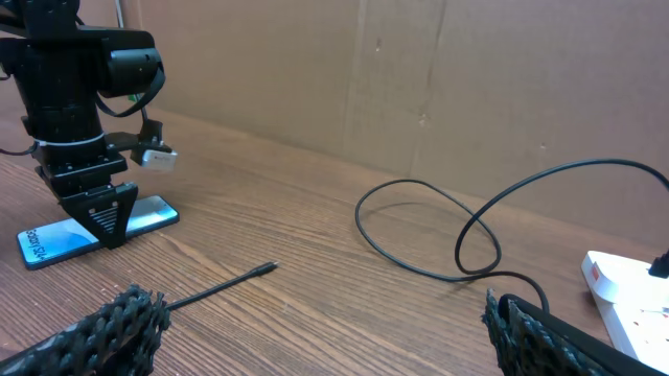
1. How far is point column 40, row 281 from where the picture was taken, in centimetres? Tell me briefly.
Looking through the camera, point column 40, row 281 is about 32.8 centimetres away.
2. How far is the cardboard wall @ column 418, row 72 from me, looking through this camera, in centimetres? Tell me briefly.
Along the camera's viewing axis, the cardboard wall @ column 418, row 72 is 56.4 centimetres out.
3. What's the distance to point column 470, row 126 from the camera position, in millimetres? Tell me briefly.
The camera is separated from point column 470, row 126 by 554 millimetres.
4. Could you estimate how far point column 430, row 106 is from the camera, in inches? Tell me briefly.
Point column 430, row 106 lies at roughly 22.6 inches from the camera.
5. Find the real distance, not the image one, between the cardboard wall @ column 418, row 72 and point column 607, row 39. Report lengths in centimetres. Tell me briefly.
Going straight from the cardboard wall @ column 418, row 72 to point column 607, row 39 covers 24.9 centimetres.
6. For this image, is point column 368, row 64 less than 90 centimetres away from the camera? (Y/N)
Y.
